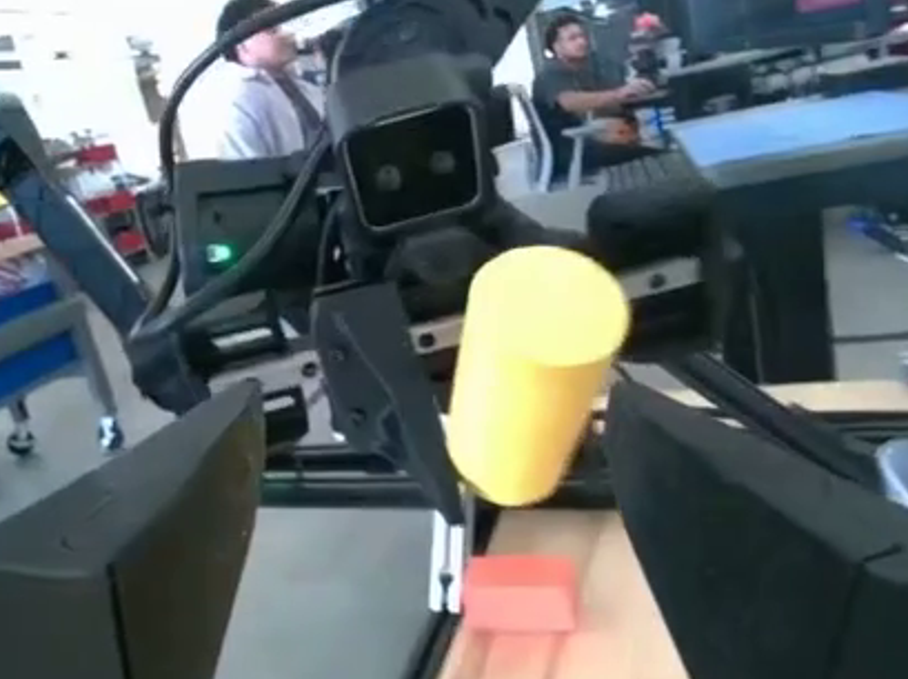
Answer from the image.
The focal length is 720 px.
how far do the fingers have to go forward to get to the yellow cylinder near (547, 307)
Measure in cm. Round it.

Roughly 2 cm.

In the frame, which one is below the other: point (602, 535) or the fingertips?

In the frame, point (602, 535) is below the fingertips.

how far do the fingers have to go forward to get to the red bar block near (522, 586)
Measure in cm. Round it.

Roughly 22 cm.

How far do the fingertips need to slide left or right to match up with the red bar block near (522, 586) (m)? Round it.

Maybe 0.07 m to the right.

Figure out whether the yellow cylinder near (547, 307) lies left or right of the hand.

Hmm, right.

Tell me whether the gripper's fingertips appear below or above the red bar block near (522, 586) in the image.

The gripper's fingertips appear above the red bar block near (522, 586) in the image.

